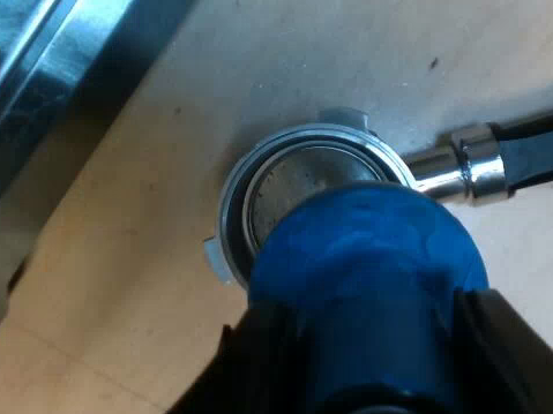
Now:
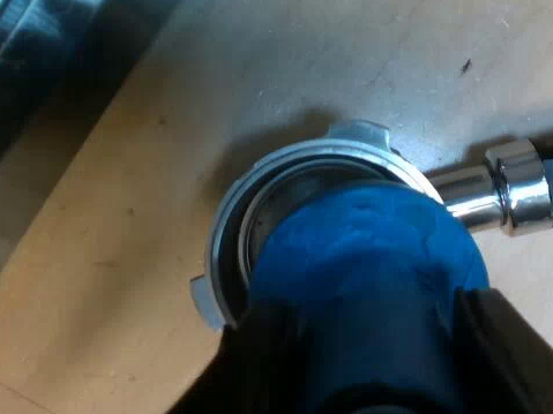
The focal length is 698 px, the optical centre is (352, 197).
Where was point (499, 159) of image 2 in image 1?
[462, 140]
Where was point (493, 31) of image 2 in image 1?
[456, 34]
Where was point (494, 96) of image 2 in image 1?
[458, 88]
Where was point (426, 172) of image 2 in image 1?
[401, 153]
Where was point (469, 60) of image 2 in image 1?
[436, 58]
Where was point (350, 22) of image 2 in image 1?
[335, 27]
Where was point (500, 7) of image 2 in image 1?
[461, 14]
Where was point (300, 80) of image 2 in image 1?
[293, 75]
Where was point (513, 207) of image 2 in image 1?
[474, 180]
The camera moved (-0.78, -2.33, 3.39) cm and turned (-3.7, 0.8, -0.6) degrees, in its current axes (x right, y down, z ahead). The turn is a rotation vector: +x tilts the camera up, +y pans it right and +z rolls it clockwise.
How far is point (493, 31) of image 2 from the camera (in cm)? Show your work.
Match in image 1: (456, 34)
Lens distortion: small
Without the rotation = (456, 34) rotated by (3.7, -0.8, 0.6) degrees = (450, -13)
Shift in y = -13 − 31 = -44 px
Pixels from centre = -13 − 197 = -210 px
Depth = (focal length × move down − pixels from centre × move ahead) ÷ shift = (698 × (-2.33) − (-210) × 3.39) ÷ (-44) = (-1626.34 − (-711.9)) ÷ (-44) = -914.44 ÷ (-44) = 20.8 cm
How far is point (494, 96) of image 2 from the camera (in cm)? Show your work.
Match in image 1: (458, 88)
Lens distortion: small
Without the rotation = (458, 88) rotated by (3.7, -0.8, 0.6) degrees = (451, 43)
Shift in y = 43 − 96 = -53 px
Pixels from centre = 43 − 197 = -154 px
Depth = (focal length × move down − pixels from centre × move ahead) ÷ shift = (698 × (-2.33) − (-154) × 3.39) ÷ (-53) = (-1626.34 − (-522.06)) ÷ (-53) = -1104.28 ÷ (-53) = 20.8 cm
